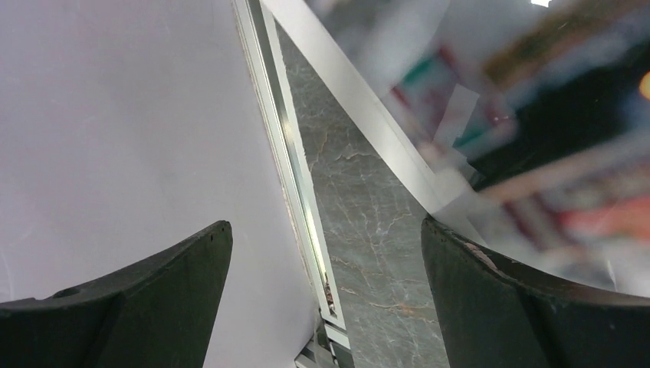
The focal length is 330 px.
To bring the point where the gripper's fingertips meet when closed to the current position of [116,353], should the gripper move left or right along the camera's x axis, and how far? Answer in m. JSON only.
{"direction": "left", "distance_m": 0.042}

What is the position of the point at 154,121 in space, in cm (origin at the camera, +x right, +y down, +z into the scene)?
(-10.4, -3.8, 19.5)

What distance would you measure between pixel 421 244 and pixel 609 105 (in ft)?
0.28

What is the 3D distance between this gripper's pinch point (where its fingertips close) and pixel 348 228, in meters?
0.04

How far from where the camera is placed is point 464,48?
10.4cm

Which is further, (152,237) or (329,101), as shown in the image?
(152,237)

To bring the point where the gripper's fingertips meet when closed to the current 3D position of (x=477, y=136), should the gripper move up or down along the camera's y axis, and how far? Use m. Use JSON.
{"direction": "up", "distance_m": 0.036}

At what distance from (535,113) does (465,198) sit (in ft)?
0.14

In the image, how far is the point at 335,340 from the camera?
31.7cm

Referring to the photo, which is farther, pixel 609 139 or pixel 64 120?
pixel 64 120

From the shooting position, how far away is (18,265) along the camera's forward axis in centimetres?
15.7

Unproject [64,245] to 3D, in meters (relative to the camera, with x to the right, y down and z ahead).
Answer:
(-0.138, 0.031, 0.170)

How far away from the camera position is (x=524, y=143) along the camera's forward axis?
10.7 cm

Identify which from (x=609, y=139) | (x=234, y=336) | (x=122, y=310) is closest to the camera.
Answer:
(x=122, y=310)

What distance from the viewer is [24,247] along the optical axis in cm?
15.7

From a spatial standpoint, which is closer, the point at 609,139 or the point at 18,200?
the point at 609,139

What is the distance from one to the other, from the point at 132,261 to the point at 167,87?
0.350 ft

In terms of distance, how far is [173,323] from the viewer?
92 millimetres

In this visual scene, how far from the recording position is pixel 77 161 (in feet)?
0.55

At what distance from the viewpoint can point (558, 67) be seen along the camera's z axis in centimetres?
9.1

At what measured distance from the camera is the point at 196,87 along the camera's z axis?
0.21 metres

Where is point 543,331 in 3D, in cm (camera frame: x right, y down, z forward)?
(4.2, 2.9, 6.4)

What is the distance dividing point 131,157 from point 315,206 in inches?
4.29

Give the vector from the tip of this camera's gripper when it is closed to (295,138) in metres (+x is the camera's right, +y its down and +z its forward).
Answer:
(-0.017, -0.044, 0.034)

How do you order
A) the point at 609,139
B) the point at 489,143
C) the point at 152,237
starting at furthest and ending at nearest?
1. the point at 152,237
2. the point at 489,143
3. the point at 609,139

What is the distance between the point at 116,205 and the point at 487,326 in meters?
0.19

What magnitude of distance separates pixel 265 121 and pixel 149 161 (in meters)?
0.09
